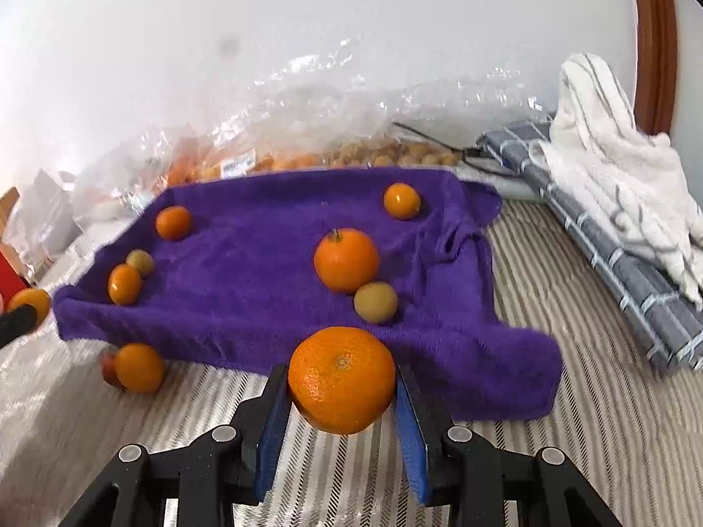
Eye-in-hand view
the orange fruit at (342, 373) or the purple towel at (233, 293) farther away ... The purple towel
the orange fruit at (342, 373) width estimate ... 3.7 centimeters
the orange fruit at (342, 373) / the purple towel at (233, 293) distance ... 15.5 centimeters
